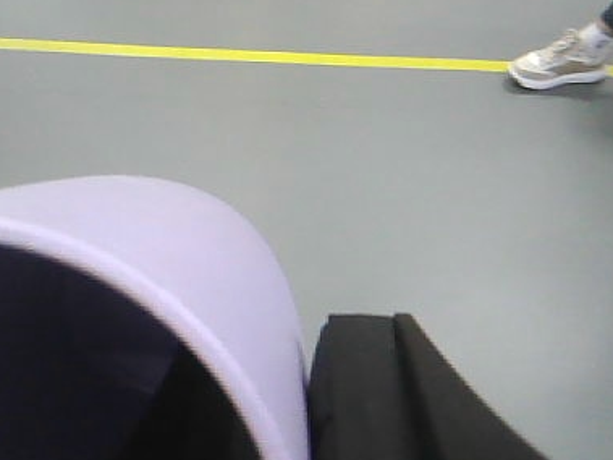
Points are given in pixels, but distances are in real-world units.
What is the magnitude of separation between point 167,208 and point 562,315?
5.278 feet

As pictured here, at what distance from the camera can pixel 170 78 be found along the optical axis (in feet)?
7.078

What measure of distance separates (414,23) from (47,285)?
2376 mm

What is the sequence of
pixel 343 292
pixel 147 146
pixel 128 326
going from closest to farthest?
1. pixel 128 326
2. pixel 343 292
3. pixel 147 146

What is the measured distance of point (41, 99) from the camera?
6.772 ft

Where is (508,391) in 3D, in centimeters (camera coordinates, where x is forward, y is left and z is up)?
(149.7, -36.7, -29.0)

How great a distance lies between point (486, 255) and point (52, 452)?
5.337ft

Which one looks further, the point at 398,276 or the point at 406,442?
the point at 398,276

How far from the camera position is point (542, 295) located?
5.437 ft

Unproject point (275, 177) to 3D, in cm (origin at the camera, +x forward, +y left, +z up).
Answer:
(188.1, 7.3, 12.5)

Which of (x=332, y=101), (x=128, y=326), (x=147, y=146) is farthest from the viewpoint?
(x=332, y=101)

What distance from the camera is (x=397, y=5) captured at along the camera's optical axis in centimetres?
249.1

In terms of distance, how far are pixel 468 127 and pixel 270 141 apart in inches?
20.09

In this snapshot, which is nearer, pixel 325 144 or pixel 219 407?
pixel 219 407

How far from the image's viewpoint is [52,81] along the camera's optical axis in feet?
6.976

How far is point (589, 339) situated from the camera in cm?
158.8

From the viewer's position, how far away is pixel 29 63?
7.173ft

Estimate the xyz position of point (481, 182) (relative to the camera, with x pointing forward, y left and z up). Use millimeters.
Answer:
(1894, -412, 114)

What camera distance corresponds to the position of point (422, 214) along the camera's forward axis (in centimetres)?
180.8

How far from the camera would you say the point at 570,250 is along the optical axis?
175.1 cm

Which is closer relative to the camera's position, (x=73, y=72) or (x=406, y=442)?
(x=406, y=442)

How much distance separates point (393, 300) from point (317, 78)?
798mm

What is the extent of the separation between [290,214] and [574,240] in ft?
2.052
